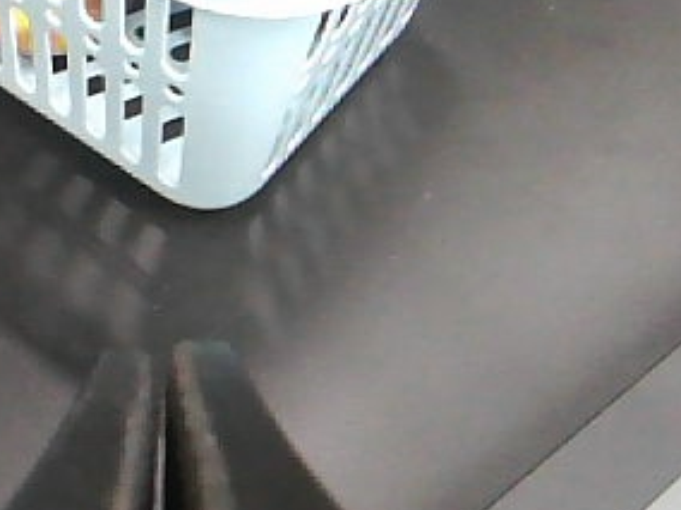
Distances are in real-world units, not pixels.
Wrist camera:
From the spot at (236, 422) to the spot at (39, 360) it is 306 millimeters.
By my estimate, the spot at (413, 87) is 486 millimeters from the camera.
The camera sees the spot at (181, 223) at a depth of 431 millimeters.
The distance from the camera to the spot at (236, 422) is 101 millimeters.
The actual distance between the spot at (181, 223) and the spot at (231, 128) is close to 62 millimeters.
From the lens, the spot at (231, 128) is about 381 millimeters away.
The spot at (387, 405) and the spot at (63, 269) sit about 119 millimeters from each other.
